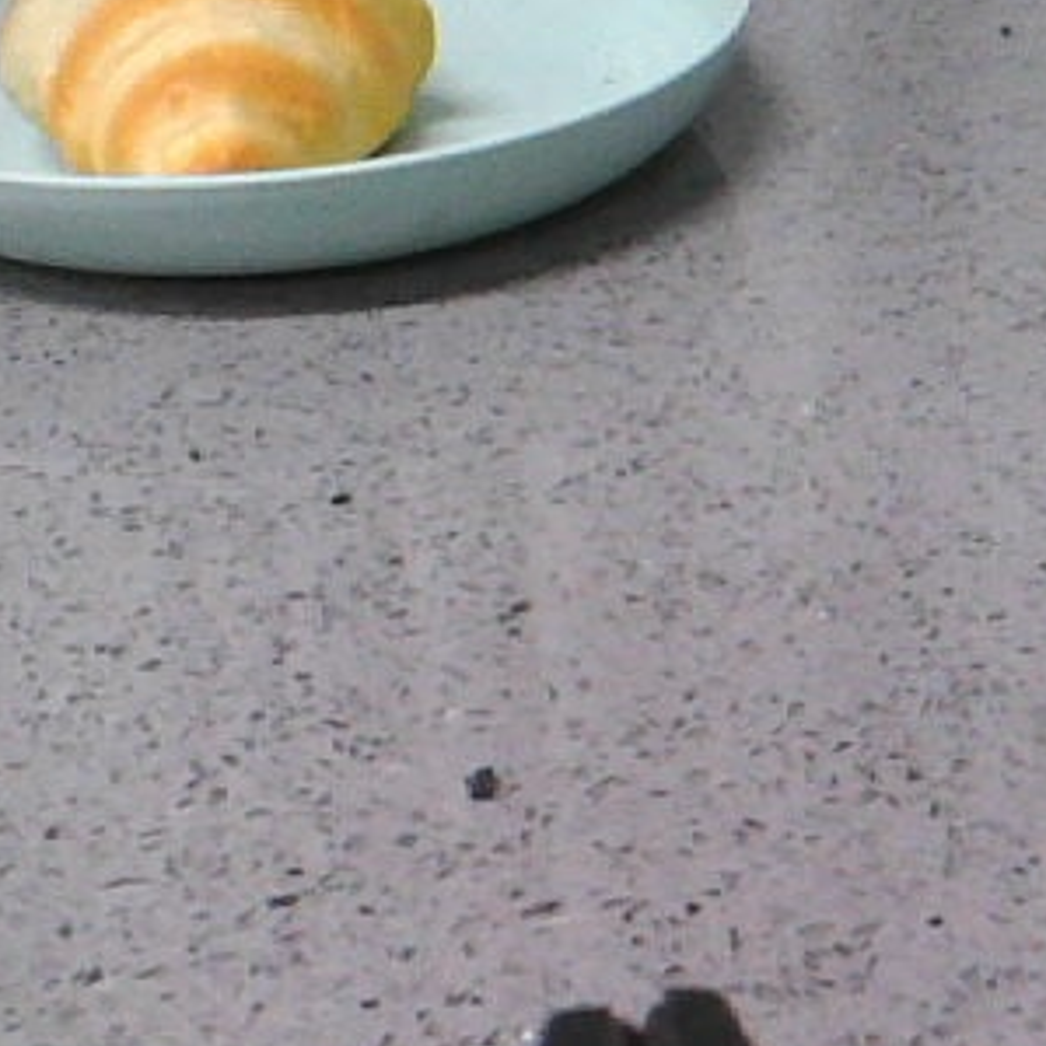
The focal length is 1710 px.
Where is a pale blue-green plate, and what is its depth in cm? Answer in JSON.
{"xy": [571, 40], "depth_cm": 40.2}
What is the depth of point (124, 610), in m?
0.23
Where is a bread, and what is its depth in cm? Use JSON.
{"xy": [218, 26], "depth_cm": 31.4}
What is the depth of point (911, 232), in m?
0.33
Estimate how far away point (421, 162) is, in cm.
29.5
